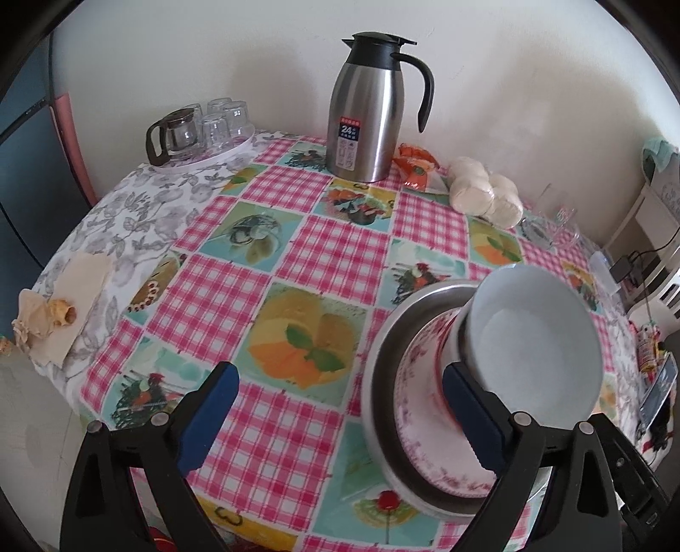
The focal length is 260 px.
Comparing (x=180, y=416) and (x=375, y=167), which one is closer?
(x=180, y=416)

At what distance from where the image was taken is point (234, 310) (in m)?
0.273

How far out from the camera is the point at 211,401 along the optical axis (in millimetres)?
82

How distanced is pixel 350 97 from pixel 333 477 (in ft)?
1.583

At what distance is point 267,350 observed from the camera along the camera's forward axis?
0.826ft

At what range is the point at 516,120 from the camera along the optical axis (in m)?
0.390

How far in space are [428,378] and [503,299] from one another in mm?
104

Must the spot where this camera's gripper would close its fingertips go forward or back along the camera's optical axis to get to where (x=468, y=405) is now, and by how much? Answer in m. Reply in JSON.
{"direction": "back", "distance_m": 0.047}

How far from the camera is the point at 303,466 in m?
0.188

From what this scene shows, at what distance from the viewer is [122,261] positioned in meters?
0.294

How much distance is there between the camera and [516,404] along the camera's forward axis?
0.124 m

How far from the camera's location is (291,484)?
17.6 cm

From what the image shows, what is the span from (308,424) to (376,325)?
126mm

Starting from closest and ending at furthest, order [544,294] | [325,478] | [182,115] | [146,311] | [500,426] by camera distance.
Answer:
[500,426]
[544,294]
[325,478]
[146,311]
[182,115]

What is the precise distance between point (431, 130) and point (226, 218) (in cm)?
48.2

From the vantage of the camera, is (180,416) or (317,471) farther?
(317,471)

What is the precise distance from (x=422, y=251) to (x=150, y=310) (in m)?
0.369

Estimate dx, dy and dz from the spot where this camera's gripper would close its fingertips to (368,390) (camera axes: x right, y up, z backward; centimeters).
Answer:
(2.2, -4.0, -5.5)

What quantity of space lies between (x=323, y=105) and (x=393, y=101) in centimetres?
24.8

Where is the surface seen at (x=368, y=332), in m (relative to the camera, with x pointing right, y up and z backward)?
(0.032, -0.043, -0.274)

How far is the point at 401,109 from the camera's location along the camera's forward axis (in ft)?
1.162

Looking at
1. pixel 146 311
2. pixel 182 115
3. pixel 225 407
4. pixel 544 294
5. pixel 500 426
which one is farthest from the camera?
pixel 182 115

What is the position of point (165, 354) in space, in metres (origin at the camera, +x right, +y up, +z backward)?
(-0.188, -0.068, -0.232)

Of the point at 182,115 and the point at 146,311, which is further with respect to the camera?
the point at 182,115

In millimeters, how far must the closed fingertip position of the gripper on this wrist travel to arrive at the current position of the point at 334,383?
121

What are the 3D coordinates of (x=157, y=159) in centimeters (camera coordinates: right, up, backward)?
(-39.9, 29.3, -41.6)

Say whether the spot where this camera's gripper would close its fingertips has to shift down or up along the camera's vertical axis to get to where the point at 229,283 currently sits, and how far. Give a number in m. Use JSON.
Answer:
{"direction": "up", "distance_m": 0.045}
